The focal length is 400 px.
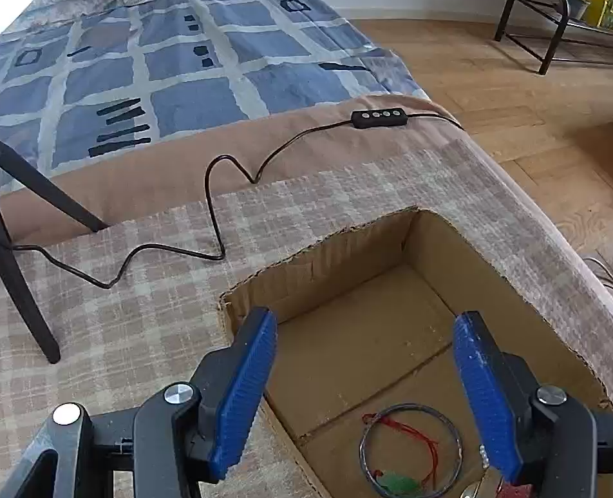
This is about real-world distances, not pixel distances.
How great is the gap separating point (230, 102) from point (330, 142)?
159mm

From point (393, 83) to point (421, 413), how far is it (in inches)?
18.34

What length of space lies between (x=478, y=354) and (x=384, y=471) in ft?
0.564

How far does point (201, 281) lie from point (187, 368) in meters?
0.073

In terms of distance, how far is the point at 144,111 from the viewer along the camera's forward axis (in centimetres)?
46.7

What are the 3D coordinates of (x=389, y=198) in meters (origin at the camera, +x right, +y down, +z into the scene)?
(0.078, -0.048, 0.369)

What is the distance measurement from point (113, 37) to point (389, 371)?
74.4 centimetres

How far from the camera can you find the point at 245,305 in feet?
0.817

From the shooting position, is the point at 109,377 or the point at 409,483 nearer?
the point at 409,483

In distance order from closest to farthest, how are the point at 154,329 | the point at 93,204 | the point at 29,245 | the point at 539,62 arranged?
the point at 154,329 < the point at 29,245 < the point at 93,204 < the point at 539,62

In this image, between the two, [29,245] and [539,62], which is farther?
[539,62]

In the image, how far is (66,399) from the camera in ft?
0.780

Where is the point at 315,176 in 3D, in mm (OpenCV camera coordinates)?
(9, -70, 380)

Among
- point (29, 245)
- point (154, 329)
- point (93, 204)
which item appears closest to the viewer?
point (154, 329)

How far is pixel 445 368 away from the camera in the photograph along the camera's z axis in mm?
265

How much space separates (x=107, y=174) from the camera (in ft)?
1.212

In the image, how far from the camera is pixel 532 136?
103.4cm

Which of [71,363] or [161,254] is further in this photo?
[161,254]

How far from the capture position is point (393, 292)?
0.987ft

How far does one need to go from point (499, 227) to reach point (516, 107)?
104.1cm

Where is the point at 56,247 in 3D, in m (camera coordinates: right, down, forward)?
(-0.233, 0.003, 0.314)

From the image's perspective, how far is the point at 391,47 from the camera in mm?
1318

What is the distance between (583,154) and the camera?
39.52 inches
